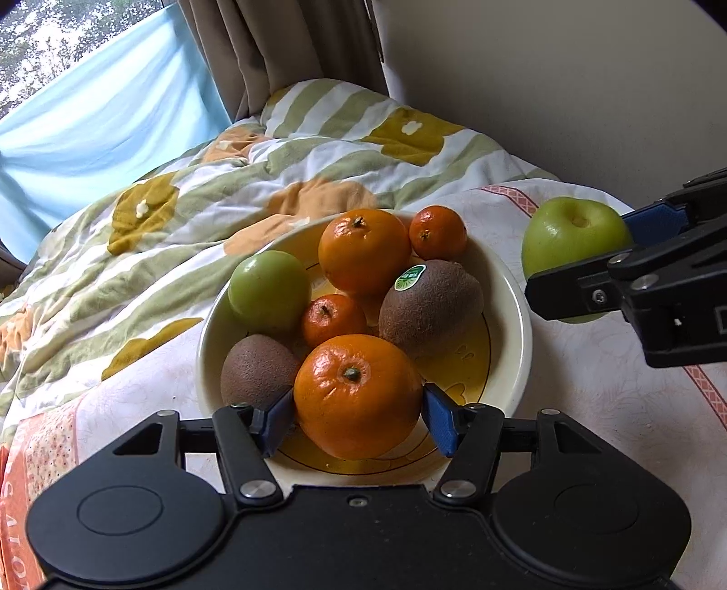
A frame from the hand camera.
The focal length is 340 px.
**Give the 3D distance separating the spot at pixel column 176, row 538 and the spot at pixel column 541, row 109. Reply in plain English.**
Roughly 934mm.

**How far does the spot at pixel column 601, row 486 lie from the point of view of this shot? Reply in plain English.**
It's 52mm away.

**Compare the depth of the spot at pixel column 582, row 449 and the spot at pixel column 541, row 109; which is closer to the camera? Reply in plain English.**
The spot at pixel column 582, row 449 is in front.

